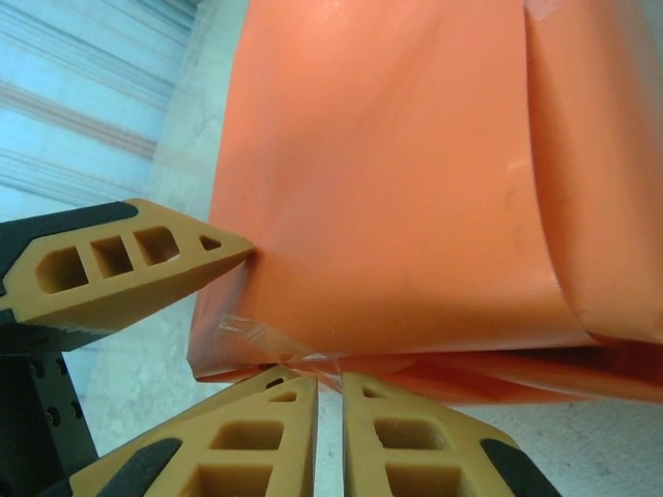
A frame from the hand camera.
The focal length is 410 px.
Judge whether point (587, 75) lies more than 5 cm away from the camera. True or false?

True

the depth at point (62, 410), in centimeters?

12.8

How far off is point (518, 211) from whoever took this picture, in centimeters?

6.0

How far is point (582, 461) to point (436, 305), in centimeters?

8.1

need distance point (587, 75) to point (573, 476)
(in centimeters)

10.5

